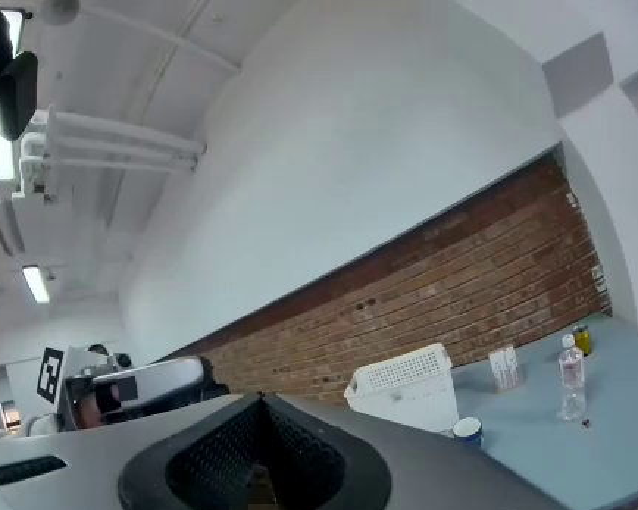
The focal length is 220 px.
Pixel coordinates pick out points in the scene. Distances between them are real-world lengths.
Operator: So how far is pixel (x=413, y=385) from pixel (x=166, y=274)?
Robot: 230.8 cm.
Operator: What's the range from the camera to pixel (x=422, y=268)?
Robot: 100.8 cm.
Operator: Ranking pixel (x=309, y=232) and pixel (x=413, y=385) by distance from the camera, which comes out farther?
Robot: Pixel (x=309, y=232).
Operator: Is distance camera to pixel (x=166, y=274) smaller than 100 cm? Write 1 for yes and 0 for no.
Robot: 0
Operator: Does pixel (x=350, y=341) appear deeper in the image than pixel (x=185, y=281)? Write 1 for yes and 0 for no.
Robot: 0
